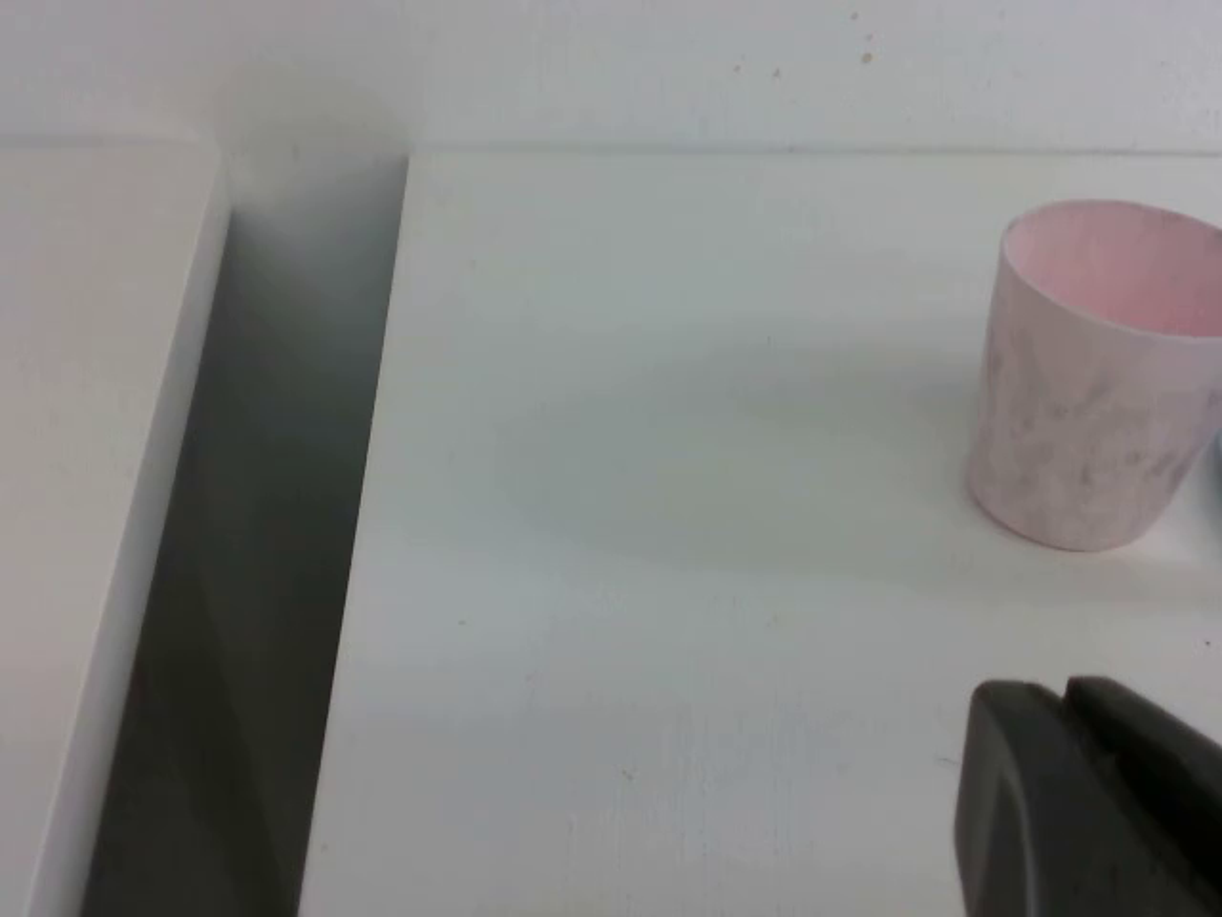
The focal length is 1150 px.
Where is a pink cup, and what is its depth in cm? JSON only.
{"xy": [1098, 371], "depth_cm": 30.5}
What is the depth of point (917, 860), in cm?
27.2
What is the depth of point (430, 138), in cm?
56.5
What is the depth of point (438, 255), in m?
0.48
